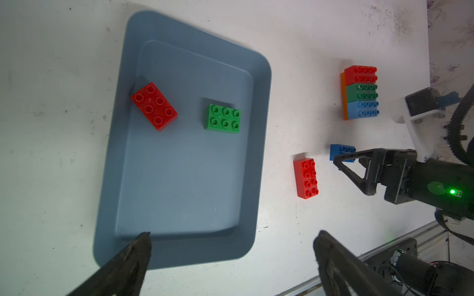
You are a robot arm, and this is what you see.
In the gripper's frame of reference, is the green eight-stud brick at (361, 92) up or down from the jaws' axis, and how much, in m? 0.029 meters up.
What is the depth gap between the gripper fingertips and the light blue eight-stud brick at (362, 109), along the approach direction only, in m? 0.259 meters.
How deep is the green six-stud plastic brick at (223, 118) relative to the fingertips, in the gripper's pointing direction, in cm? 16.5 centimeters.
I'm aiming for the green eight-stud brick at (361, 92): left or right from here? Right.
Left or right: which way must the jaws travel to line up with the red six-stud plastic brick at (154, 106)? Left.
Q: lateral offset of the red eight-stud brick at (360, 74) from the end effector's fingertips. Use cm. 24.6 centimeters to the right.
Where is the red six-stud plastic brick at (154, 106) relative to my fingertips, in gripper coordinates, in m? 0.098 meters to the left, then 0.037 meters up, then 0.139 meters forward.
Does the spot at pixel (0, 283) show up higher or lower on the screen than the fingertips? Lower.
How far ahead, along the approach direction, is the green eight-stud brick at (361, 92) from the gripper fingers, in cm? 27.3 centimeters.
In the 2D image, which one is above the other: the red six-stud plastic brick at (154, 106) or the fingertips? The red six-stud plastic brick at (154, 106).
